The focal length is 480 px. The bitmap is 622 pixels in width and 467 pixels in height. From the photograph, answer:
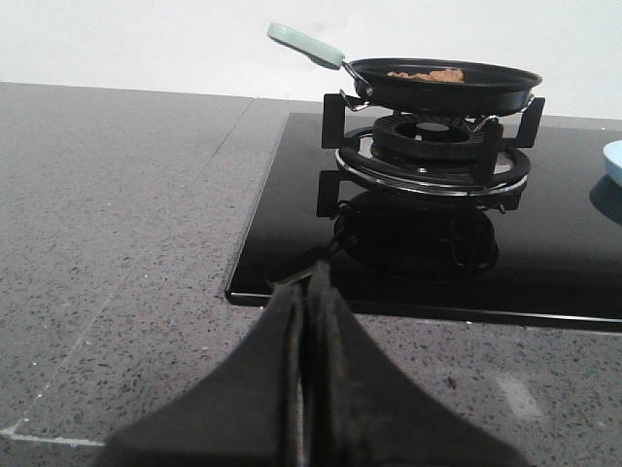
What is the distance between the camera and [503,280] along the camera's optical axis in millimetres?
278

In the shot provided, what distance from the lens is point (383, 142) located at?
427 millimetres

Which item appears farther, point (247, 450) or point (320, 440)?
point (320, 440)

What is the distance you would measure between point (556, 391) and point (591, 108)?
62.3 centimetres

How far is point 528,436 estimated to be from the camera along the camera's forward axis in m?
0.184

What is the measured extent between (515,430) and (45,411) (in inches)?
7.14

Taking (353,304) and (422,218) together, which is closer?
(353,304)

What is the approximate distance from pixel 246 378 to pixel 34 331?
195mm

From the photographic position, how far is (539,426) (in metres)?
0.189

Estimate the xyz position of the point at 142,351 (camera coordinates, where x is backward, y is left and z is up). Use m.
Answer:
(-0.215, 0.076, -0.063)

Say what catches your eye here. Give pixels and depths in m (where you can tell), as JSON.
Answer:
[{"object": "black frying pan", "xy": [442, 86]}, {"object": "pale-green handle", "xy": [304, 43], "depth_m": 0.361}]

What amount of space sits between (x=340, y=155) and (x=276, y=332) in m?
0.357

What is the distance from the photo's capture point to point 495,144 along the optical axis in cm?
36.9

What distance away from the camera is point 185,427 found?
2.28 inches

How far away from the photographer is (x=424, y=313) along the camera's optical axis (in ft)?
0.822

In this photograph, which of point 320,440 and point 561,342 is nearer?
point 320,440

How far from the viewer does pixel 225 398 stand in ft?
0.217

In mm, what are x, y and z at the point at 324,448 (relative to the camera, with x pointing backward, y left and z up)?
(-76, -2, -37)
